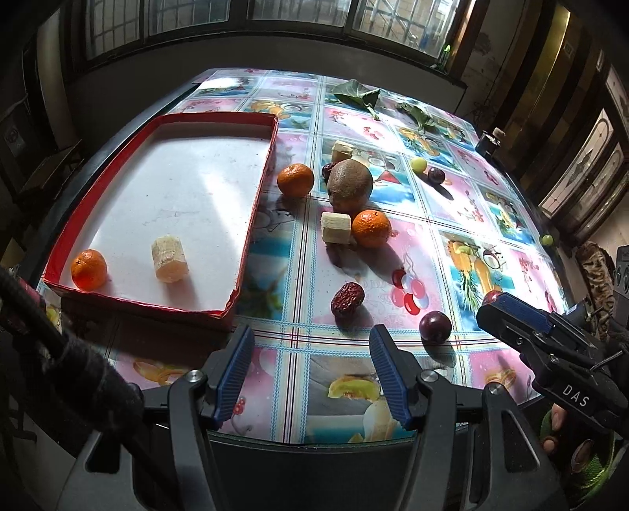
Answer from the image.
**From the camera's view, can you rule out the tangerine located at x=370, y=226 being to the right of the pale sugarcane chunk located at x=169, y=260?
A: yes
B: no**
B: no

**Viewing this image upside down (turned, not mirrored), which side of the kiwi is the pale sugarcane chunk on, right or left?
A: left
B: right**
B: right

